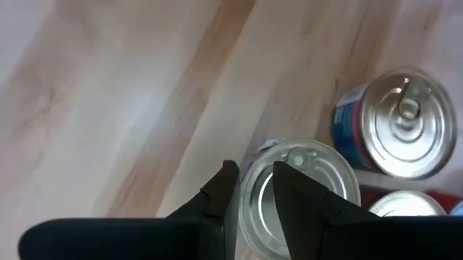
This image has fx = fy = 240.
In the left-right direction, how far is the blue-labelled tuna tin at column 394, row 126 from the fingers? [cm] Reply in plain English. Centering the tool tip on the blue-labelled tuna tin at column 394, row 126 calls for a sideways translation of 11.0 cm right.
